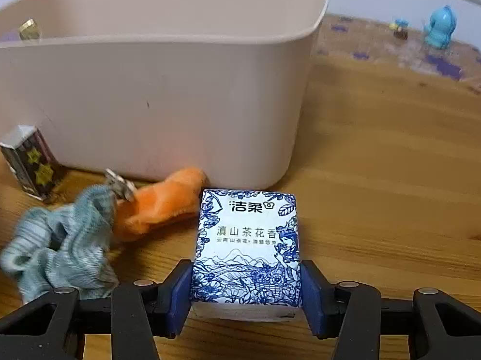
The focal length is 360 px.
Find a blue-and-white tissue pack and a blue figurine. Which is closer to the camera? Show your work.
Blue-and-white tissue pack: pixel (245, 264), depth ≈ 13.3 cm
Blue figurine: pixel (442, 26), depth ≈ 46.2 cm
Compare the depths: 13.3 < 46.2
Closer to the camera: blue-and-white tissue pack
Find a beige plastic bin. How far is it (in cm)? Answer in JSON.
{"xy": [154, 72], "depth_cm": 17.4}
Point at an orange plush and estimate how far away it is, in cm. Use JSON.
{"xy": [170, 200], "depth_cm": 20.4}
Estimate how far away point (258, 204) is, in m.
0.149
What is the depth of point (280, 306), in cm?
12.5
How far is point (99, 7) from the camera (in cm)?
33.9
